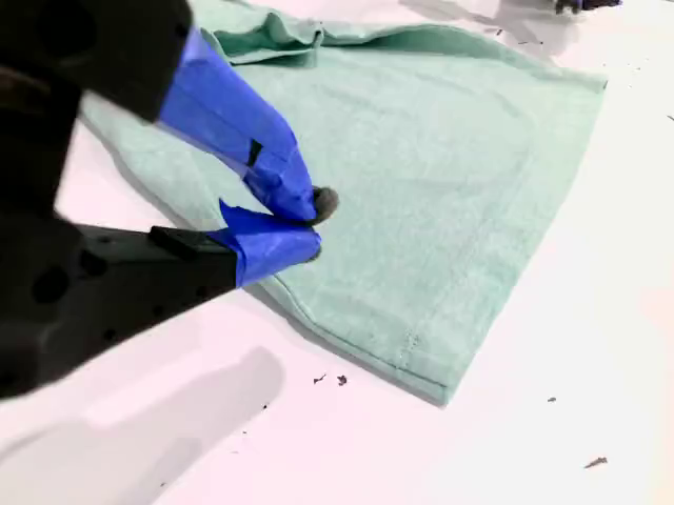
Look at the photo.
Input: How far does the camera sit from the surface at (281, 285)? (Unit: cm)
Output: The surface at (281, 285) is at a depth of 15.9 centimeters.
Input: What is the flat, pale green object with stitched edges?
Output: It is a piece of fabric.
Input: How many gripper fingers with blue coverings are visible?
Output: Two fingers.
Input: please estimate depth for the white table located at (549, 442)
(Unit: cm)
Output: Measured from the camera, the white table located at (549, 442) is 13.6 centimeters away.
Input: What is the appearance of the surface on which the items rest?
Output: The surface is white with a few small dark marks or specks.
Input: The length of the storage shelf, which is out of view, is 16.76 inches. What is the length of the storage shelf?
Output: The length of the storage shelf is 16.76 inches.
